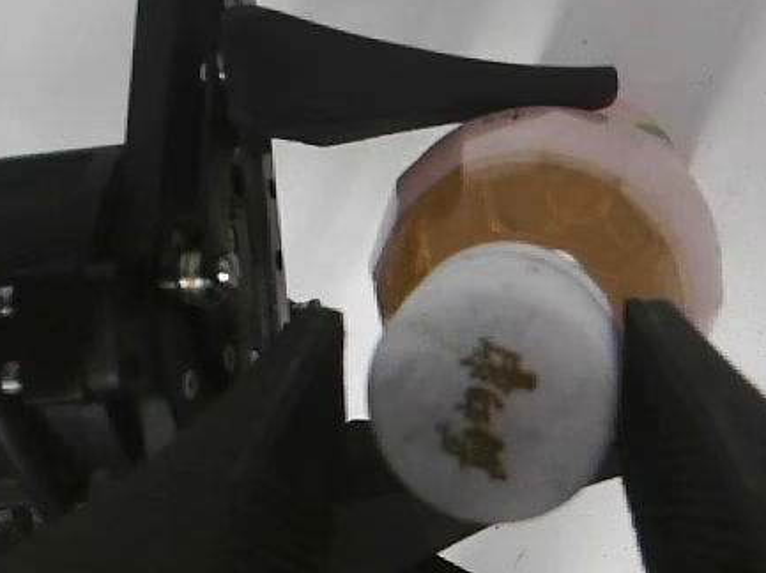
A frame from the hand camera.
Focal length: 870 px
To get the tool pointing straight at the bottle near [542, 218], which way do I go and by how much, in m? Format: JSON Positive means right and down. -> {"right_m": 0.010, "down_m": -0.013}
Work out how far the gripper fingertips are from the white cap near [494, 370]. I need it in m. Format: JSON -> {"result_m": 0.025}
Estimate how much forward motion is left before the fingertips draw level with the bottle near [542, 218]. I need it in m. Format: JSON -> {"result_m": 0.021}
